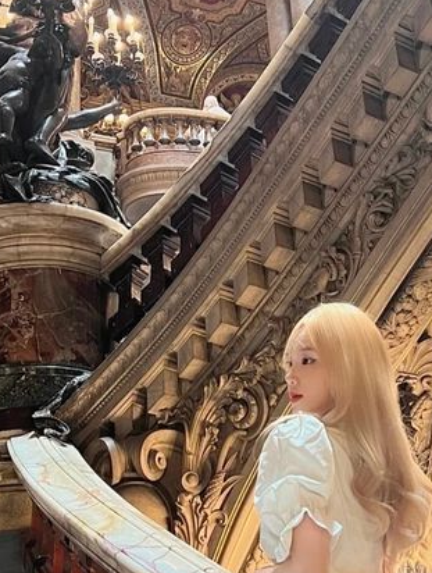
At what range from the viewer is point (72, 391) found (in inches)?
156

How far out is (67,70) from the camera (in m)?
4.85

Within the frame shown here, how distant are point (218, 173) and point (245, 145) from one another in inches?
6.9

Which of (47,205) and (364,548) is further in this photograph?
(47,205)

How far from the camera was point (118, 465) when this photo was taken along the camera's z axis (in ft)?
12.1

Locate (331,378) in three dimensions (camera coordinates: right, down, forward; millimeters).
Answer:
(176, 141, 1353)

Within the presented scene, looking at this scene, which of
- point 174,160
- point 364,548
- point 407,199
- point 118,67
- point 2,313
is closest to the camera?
point 364,548

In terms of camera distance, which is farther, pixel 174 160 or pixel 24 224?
pixel 174 160

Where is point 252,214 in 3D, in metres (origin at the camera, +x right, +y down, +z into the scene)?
(0.15, -0.29, 3.61)

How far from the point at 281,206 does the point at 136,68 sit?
13.5 feet

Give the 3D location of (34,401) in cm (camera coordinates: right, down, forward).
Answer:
(-81, 51, 408)

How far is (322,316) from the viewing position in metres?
1.38

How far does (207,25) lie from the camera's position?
16.7 m

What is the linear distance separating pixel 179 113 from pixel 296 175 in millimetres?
9733

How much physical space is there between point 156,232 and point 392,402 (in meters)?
2.92

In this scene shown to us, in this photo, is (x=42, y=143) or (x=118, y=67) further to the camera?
(x=118, y=67)

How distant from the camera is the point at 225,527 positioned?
380cm

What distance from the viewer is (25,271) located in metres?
4.31

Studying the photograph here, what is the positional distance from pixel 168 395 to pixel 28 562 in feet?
2.79

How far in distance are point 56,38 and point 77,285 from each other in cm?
139

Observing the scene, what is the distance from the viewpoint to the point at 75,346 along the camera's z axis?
14.0ft

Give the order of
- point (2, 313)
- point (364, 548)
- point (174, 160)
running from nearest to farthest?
point (364, 548)
point (2, 313)
point (174, 160)

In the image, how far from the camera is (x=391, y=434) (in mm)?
1335
